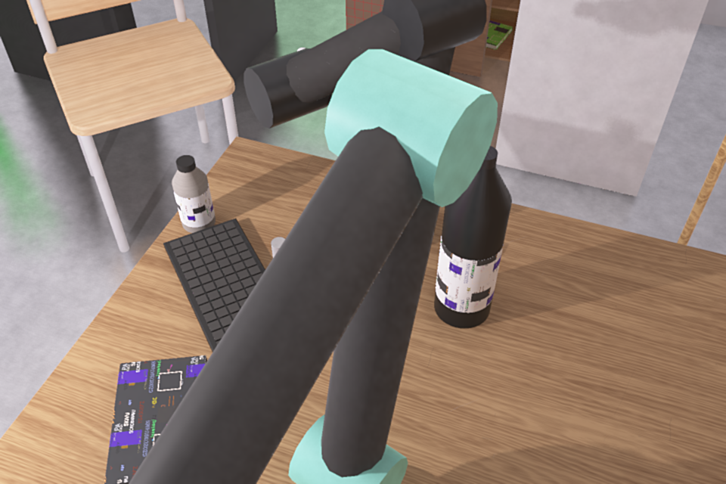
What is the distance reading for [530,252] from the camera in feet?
4.06

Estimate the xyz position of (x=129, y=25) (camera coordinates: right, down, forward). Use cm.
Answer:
(-80.2, -74.5, 253.3)

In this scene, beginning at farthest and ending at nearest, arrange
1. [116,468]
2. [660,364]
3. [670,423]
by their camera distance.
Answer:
[660,364], [670,423], [116,468]

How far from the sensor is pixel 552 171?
7.847 feet

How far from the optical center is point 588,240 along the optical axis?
1257 mm

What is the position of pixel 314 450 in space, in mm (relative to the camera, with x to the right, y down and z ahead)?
(-53, 231, 818)

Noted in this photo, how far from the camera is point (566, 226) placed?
4.202 ft

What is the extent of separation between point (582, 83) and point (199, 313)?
145.9 centimetres

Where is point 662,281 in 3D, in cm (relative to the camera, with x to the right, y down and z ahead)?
(48.5, 6.4, 119.4)

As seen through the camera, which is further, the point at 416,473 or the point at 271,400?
the point at 416,473

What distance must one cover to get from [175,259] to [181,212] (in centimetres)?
8.5

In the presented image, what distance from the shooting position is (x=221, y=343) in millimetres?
504

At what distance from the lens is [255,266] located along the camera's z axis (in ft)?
3.92

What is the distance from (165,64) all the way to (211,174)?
0.81 meters

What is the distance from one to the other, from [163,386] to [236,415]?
0.59 metres

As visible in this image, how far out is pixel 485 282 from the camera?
105.6 centimetres

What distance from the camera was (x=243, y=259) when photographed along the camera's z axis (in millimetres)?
1205

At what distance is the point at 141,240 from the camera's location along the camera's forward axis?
2.21 metres

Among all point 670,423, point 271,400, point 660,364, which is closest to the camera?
point 271,400

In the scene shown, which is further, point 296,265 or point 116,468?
point 116,468

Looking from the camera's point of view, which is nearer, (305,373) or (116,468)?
(305,373)

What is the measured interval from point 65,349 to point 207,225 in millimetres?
905

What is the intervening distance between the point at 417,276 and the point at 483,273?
413 mm
